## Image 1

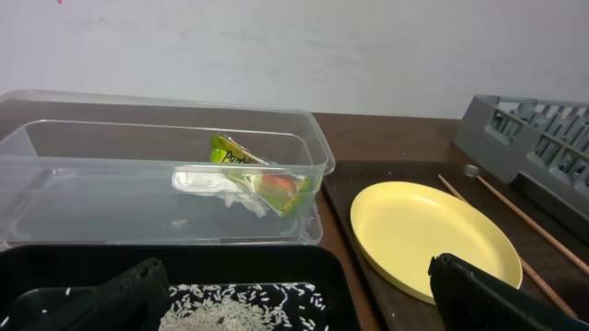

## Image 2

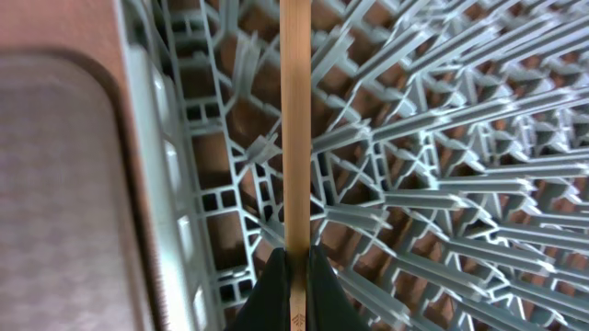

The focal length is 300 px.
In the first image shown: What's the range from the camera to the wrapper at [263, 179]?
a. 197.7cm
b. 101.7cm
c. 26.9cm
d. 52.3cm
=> c.
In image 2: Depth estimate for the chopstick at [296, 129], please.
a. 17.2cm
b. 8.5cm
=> b.
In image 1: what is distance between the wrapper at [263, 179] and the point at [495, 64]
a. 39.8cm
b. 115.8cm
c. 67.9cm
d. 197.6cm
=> c.
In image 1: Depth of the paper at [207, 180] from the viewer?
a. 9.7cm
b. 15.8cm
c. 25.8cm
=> c.
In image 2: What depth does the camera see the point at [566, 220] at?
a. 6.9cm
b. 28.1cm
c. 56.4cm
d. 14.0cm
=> b.
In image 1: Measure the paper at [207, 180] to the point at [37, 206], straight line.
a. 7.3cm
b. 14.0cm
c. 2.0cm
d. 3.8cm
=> b.
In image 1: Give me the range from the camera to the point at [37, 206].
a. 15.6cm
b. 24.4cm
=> b.
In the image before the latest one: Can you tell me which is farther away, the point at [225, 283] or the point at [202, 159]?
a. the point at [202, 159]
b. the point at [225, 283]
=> a.
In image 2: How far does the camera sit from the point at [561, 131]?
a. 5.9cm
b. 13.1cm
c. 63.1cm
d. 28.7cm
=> d.
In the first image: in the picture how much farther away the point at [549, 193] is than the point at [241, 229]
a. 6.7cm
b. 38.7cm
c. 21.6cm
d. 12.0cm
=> d.
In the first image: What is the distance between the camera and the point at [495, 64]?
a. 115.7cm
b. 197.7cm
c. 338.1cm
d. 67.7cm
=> d.
